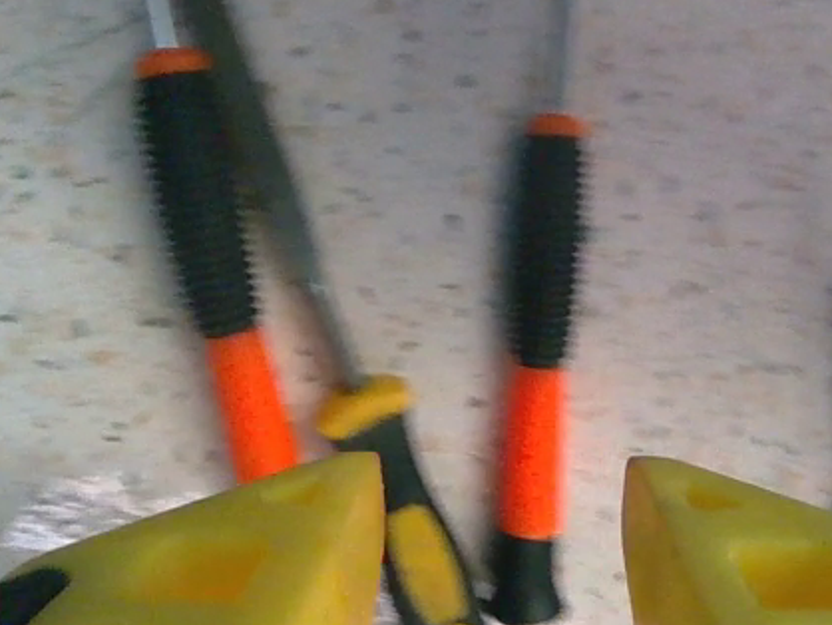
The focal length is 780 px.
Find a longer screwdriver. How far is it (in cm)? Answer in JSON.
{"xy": [546, 237], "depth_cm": 14.1}
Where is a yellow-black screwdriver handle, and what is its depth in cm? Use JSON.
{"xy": [365, 420], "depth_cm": 13.2}
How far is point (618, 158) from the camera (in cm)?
15.6
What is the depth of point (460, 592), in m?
0.14
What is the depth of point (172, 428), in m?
0.13
